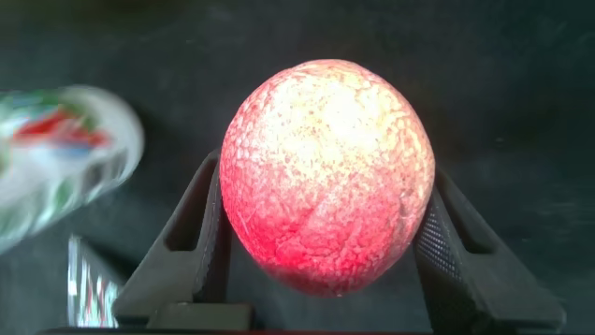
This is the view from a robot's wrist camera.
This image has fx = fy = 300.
Question: Given the spot at pixel (x=141, y=20) and the spot at pixel (x=396, y=99), return the one farther from the camera. Tell me briefly.
Answer: Probably the spot at pixel (x=141, y=20).

Question: i need the depth for the spot at pixel (x=557, y=45)
In inches, please. Tell me briefly.
Answer: The camera is 5.1 in from the spot at pixel (x=557, y=45).

Question: Estimate the camera's range to the spot at pixel (x=339, y=150). In inches, please. Tell me briefly.
Answer: Maybe 3.2 in.

Question: Between the spot at pixel (x=141, y=20) and the spot at pixel (x=457, y=19), what's the distance (inches)? Tell me briefly.
Answer: ~5.5 in

Question: Which one is less deep in the scene, the spot at pixel (x=74, y=206) or the spot at pixel (x=17, y=158)? Tell me briefly.
Answer: It looks like the spot at pixel (x=17, y=158) is nearer.

Question: What's the depth of the spot at pixel (x=457, y=19) in this frame (inches)? Tell me briefly.
Answer: It's 5.1 in away.

